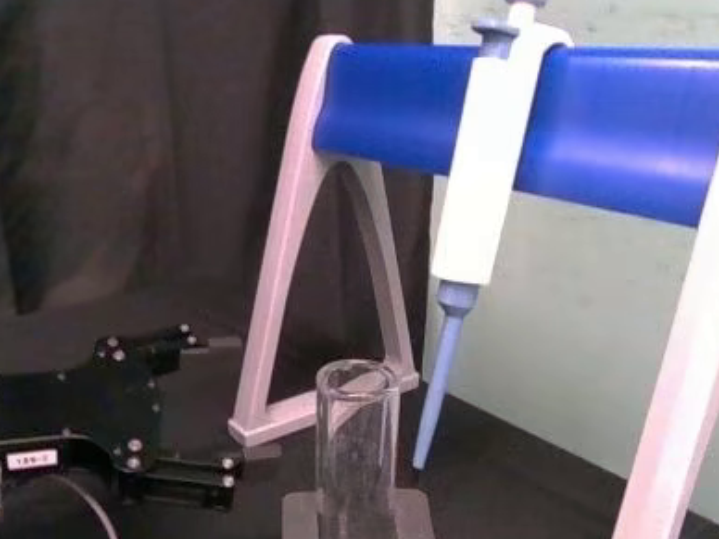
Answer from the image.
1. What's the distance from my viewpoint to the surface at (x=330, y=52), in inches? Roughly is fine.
19 in
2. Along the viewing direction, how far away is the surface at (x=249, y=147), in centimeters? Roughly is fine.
83 cm
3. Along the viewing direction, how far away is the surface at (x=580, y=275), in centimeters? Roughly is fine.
83 cm
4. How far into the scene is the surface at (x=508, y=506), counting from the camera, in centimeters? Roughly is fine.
46 cm
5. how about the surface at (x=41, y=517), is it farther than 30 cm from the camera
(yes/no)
yes
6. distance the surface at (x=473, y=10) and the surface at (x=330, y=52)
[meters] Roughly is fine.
0.44 m
